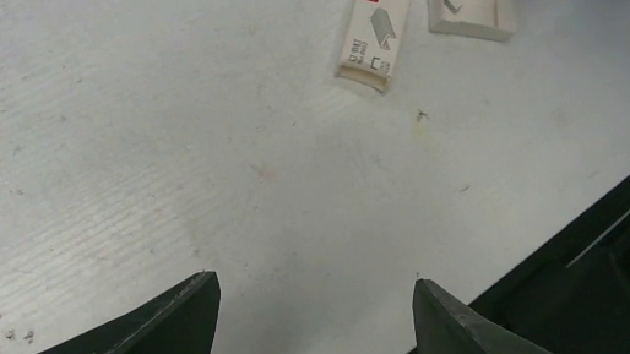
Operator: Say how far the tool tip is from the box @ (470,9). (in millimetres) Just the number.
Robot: 232
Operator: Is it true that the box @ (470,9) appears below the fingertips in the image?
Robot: no
